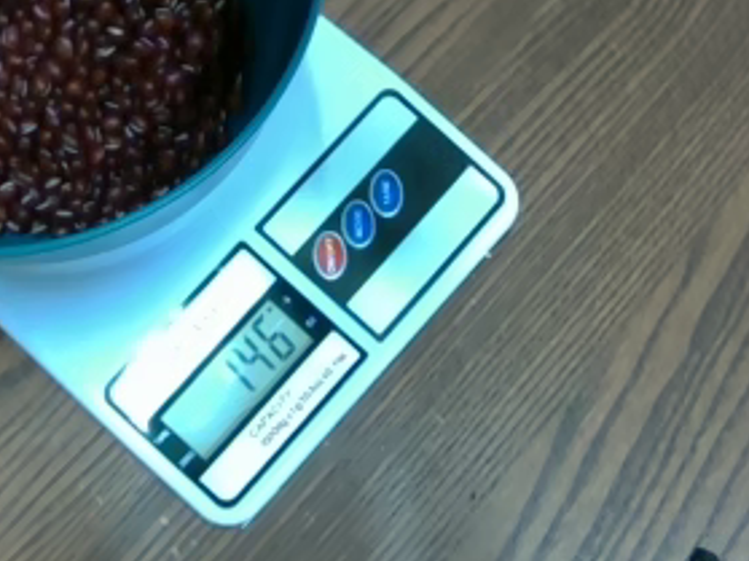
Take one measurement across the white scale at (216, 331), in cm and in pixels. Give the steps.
Physical size ≈ 15.1 cm
Edge pixels: (81, 404), (392, 74)
Size in the image = sqrt((392 - 81)^2 + (404 - 74)^2) = 453 px
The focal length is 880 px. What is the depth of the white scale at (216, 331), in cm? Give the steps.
Depth = focal length * physical size / size in the image = 880 * 15.1 / 453 = 29.3 cm
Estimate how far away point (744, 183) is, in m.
0.31
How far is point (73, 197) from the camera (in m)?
0.26
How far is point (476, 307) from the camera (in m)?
0.30
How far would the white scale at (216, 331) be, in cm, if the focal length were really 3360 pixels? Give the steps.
Depth = focal length * physical size / size in the image = 3360 * 15.1 / 453 = 112.0 cm
